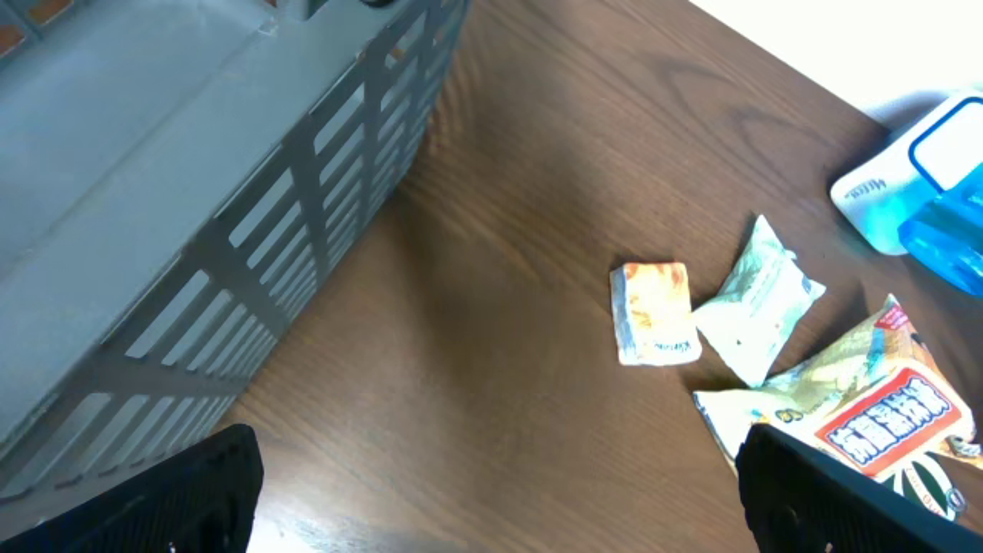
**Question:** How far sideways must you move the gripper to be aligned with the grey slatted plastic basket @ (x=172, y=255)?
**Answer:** Left: 5.3 centimeters

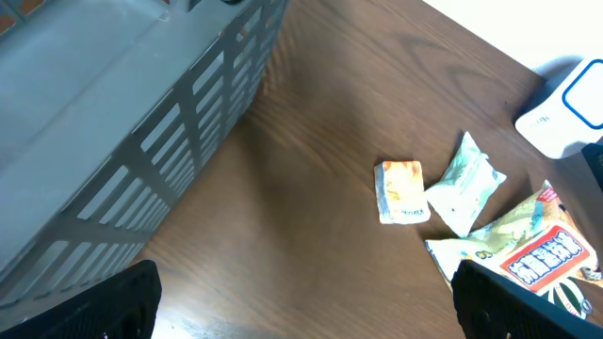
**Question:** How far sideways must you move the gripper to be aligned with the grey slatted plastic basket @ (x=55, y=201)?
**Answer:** Left: 6.4 centimeters

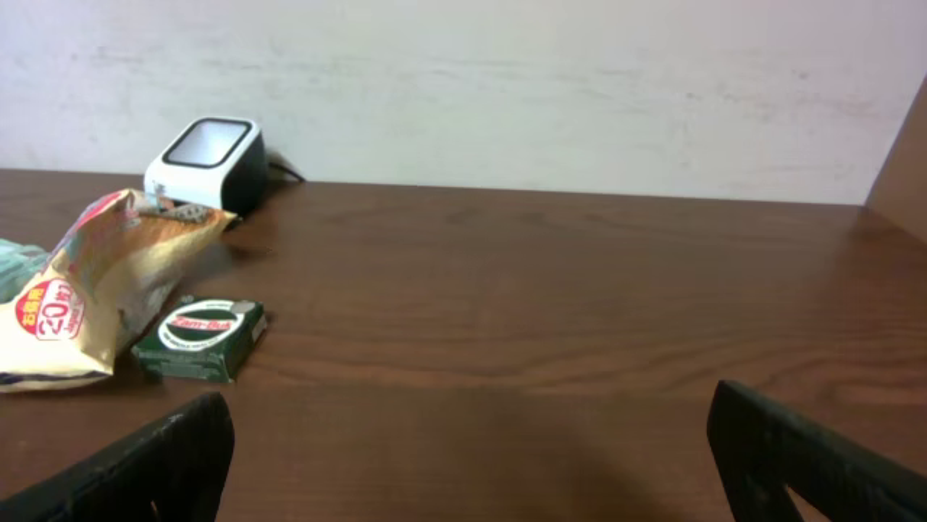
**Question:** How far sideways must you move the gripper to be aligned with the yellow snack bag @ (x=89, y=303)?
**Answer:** Left: 23.0 centimeters

